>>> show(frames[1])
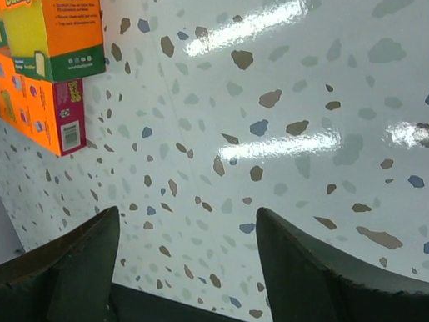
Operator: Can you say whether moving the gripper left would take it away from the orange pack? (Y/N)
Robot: N
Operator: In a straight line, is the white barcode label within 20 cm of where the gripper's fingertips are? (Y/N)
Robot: N
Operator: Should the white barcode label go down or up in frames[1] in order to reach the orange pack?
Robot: up
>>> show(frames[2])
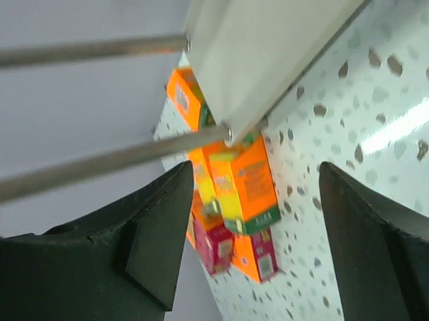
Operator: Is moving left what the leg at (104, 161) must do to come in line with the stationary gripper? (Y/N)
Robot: N
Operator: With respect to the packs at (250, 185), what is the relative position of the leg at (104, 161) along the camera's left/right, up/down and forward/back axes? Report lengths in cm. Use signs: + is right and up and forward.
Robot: -16.2, +4.9, -12.1
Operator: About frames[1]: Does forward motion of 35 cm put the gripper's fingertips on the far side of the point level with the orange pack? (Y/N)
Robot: Y
